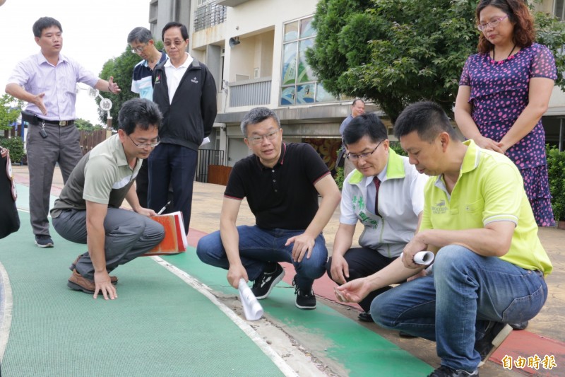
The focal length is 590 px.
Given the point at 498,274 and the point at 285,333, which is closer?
the point at 498,274

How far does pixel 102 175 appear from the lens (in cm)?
341

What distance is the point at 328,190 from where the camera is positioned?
341cm

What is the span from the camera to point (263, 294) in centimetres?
368

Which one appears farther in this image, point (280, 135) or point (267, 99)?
point (267, 99)

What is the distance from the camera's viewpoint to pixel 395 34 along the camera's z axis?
9.65 metres

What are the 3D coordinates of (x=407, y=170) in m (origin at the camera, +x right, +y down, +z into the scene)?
(0.66, -0.09, 3.12)

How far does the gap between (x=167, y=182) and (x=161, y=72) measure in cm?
98

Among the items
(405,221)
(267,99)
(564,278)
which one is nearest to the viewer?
(405,221)

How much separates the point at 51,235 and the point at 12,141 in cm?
2076

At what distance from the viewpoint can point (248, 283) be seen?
396 cm

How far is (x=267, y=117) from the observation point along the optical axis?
129 inches

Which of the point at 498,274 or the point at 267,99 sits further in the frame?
the point at 267,99

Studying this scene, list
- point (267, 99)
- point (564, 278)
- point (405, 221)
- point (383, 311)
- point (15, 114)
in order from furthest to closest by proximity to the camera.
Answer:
1. point (15, 114)
2. point (267, 99)
3. point (564, 278)
4. point (405, 221)
5. point (383, 311)

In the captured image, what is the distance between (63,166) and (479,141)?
3.54 meters

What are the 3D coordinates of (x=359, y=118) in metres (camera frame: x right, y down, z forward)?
(0.39, -0.36, 2.99)

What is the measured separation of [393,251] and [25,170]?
17.8 m

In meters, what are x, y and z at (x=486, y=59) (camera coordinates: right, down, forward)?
(1.07, -0.68, 3.09)

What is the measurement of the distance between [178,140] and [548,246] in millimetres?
4433

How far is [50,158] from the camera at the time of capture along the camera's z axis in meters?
4.95

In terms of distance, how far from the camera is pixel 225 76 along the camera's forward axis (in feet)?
66.0

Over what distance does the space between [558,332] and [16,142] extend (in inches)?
980

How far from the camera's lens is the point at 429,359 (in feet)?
8.90
